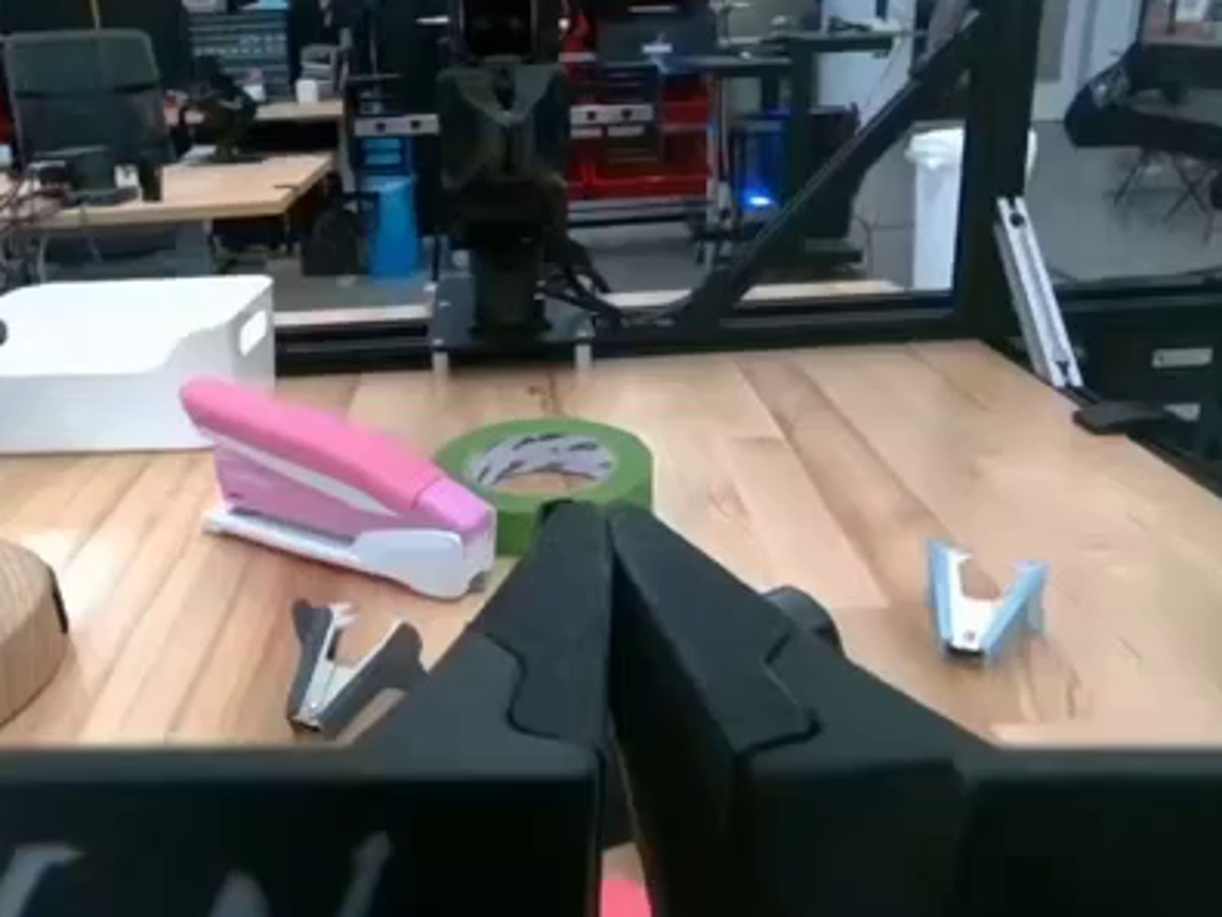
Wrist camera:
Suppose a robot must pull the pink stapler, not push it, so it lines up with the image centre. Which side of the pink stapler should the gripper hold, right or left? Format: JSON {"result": "right"}
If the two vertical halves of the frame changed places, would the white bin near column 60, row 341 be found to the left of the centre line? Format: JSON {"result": "no"}
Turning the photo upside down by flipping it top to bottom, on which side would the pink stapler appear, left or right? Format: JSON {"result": "left"}
